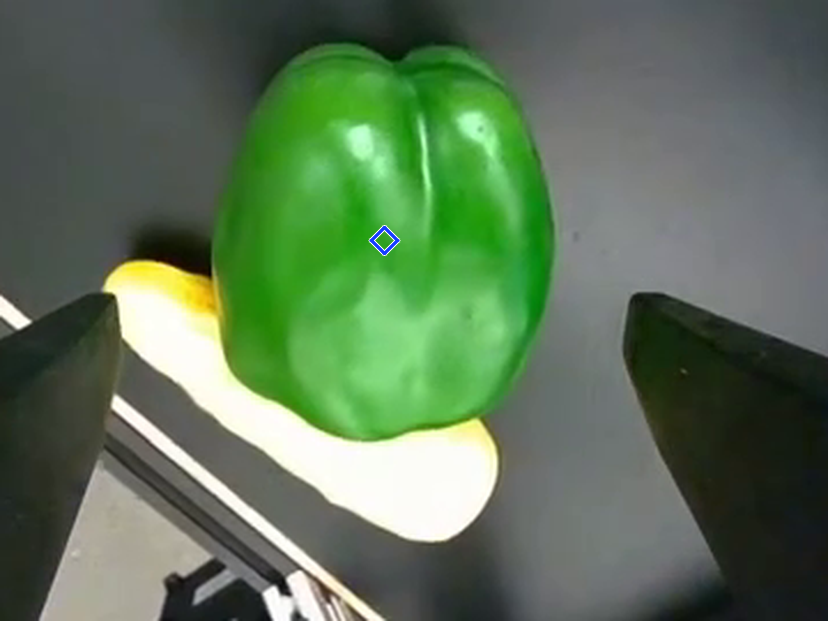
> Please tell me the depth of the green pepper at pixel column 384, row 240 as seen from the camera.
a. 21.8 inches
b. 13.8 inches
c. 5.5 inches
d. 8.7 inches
c
